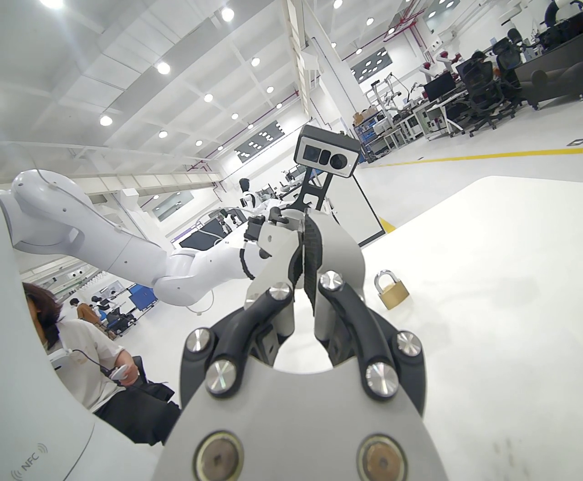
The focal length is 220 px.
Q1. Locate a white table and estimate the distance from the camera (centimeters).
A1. (492, 282), 28.7 cm

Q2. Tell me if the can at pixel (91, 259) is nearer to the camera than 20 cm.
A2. I don't see the can anywhere in the frame.

